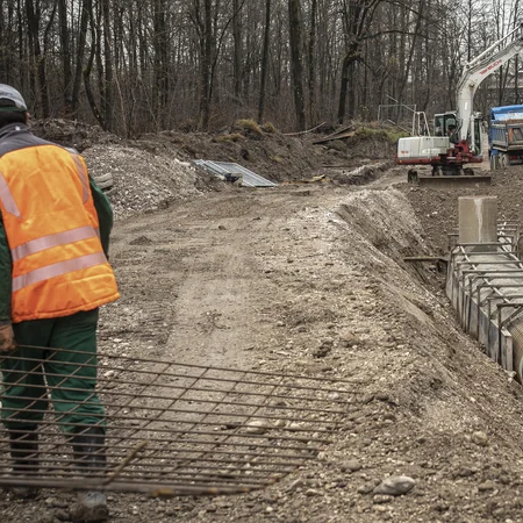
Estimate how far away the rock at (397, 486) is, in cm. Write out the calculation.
Endpoints: (373, 489), (415, 484)
True size ≈ 20.6 cm
Size in the image = √((415 - 373)² + (489 - 484)²) = 42 px
Focal length ≈ 800 px
Depth = focal length · true size / size in the image = 800 · 20.6 / 42 = 392.4 cm
